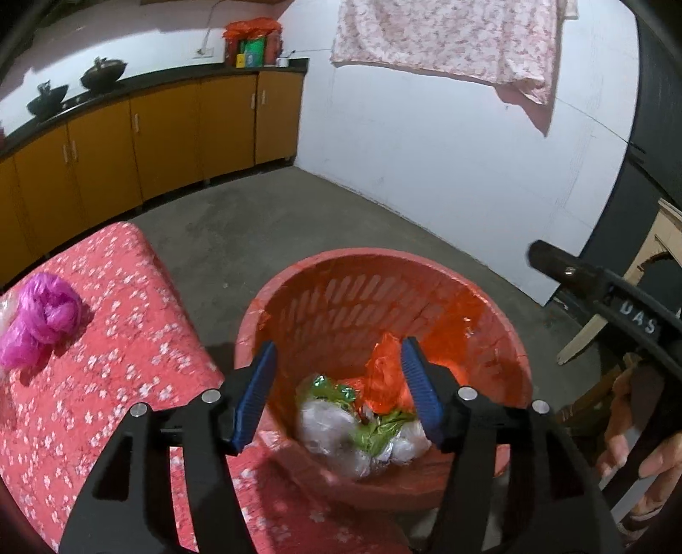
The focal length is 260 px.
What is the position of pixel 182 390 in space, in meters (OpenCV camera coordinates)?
(-0.116, 0.083, 0.155)

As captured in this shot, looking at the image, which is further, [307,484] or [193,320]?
[193,320]

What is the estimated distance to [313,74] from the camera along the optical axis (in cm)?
138.1

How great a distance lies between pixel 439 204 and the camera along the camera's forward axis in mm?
1266

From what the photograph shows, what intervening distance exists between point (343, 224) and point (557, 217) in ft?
3.465

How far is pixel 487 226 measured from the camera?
1.126 metres

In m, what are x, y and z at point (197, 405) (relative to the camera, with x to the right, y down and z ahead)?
(-0.044, 0.039, 0.065)

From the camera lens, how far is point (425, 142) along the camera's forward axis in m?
1.152

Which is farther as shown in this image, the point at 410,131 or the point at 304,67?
the point at 304,67

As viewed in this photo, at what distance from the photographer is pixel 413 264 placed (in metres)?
0.316

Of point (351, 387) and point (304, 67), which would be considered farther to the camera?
point (304, 67)

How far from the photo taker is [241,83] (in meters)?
1.175

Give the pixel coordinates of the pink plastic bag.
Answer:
(40, 318)

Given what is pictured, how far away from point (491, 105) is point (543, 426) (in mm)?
1269

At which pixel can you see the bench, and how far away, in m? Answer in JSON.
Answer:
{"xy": [128, 341], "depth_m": 0.171}

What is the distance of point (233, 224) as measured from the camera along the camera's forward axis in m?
1.215

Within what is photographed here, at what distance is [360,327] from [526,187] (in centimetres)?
105.9

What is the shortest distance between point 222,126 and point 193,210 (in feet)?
1.806

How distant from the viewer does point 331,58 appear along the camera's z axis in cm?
122.3
